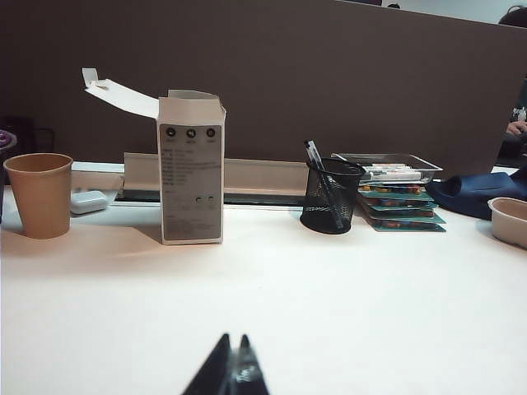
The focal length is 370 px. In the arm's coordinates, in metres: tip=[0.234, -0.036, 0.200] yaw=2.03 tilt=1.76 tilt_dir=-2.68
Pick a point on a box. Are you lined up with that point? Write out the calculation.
Box: pixel (191, 169)
Spot straight below the gripper: below the picture
Offset right in the picture ≈ -0.086 m
Offset up in the picture ≈ 0.370 m
Picture right, in the arm's axes = (cos(yaw), sin(yaw)) = (cos(2.03), sin(2.03)) = (-0.443, 0.896)
Picture up, in the arm's axes = (-sin(yaw), cos(yaw)) = (-0.896, -0.443)
Move = offset right × picture right + offset up × picture up = -0.086 × (-0.443, 0.896) + 0.370 × (-0.896, -0.443) = (-0.293, -0.241) m
Goal = tip + move = (0.234, -0.036) + (-0.293, -0.241) = (-0.059, -0.277) m
Distance to move = √((-0.293)² + (-0.241)²) = 0.379 m
Lined up (within 0.02 m)? 0.379 ≥ 0.02, so no
